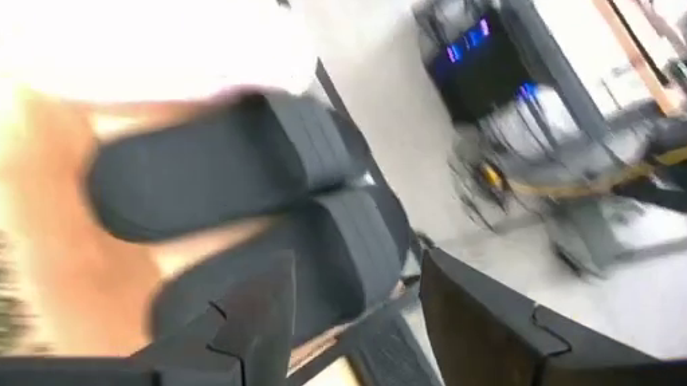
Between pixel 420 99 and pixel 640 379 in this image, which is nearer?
pixel 640 379

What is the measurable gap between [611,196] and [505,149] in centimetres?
74.8

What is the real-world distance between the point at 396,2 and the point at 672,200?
189.2 centimetres

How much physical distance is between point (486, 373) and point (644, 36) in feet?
8.767

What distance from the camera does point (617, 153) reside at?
8.230 feet

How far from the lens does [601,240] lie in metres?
2.795

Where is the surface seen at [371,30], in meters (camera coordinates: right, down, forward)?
(0.144, -0.893, 2.383)

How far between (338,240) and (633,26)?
2439 millimetres

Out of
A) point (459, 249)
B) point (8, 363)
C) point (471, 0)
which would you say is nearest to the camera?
point (8, 363)

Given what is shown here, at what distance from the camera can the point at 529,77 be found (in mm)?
2234

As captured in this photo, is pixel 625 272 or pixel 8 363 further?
pixel 625 272

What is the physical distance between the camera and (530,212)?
8.715 ft

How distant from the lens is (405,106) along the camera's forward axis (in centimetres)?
232.0

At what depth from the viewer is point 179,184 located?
281 millimetres

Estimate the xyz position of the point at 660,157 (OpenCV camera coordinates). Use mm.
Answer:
(1639, -185, 2345)

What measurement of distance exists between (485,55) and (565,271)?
1.354m

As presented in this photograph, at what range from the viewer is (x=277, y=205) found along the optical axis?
328 mm

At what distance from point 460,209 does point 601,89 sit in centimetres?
104.8

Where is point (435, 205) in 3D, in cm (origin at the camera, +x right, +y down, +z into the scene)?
(44.2, 6.2, 215.1)

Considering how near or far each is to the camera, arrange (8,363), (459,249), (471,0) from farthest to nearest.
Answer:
(471,0) → (459,249) → (8,363)

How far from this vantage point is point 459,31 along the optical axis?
2437 mm

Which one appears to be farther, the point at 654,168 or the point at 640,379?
the point at 654,168

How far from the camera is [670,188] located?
7.892 ft
